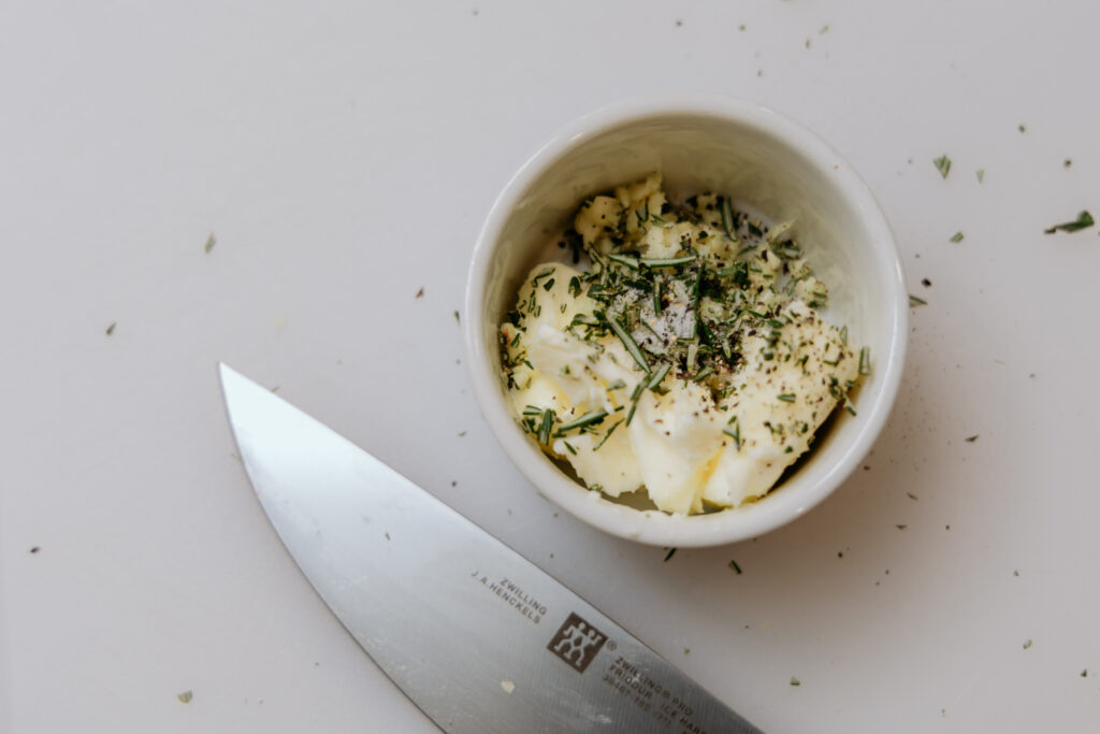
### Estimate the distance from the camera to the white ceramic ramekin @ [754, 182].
31.9 cm

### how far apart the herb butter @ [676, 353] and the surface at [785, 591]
7.1 cm

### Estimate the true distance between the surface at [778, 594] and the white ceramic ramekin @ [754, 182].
9.5 cm

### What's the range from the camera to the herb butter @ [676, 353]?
30.5 cm

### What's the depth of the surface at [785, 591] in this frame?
34.0 cm

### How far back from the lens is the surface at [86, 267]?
36.1 cm

